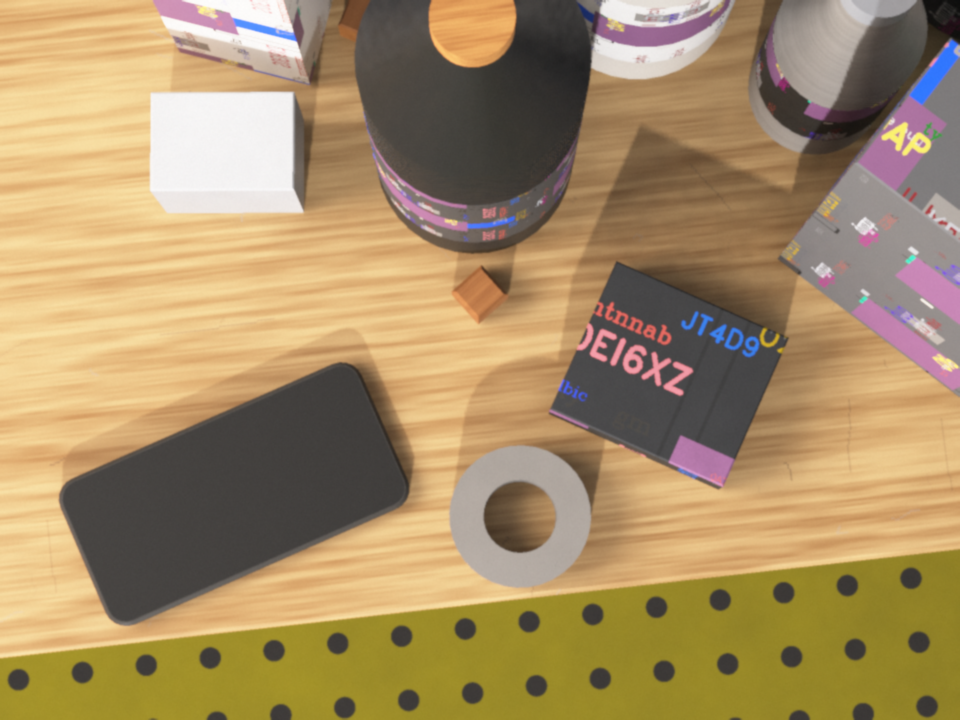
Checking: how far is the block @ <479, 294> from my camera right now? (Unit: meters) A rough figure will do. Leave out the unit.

1.3

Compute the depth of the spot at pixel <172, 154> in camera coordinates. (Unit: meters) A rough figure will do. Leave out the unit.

1.3

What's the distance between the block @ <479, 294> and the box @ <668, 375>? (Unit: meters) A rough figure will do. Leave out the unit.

0.1

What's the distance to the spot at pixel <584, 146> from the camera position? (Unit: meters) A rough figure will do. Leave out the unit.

1.3

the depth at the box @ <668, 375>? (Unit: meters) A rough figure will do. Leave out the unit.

1.3

